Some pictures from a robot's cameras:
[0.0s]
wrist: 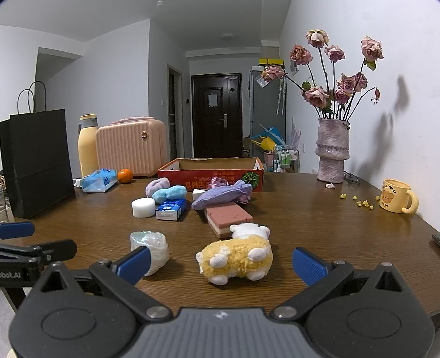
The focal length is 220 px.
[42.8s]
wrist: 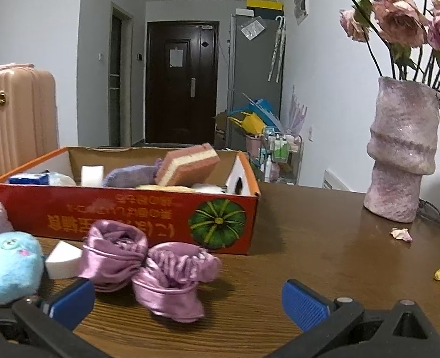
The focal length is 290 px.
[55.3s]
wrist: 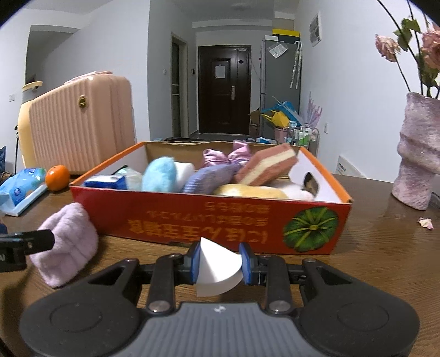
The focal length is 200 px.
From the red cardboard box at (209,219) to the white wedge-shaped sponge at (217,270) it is 83 mm.
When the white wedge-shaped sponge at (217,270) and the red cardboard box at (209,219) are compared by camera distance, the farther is the red cardboard box.
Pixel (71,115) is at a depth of 332 mm.
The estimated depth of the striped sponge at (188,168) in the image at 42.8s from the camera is 349 mm.
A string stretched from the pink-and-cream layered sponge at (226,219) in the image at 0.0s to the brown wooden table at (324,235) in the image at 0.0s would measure 201 mm.
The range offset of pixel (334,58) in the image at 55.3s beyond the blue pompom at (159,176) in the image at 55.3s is 911 mm.
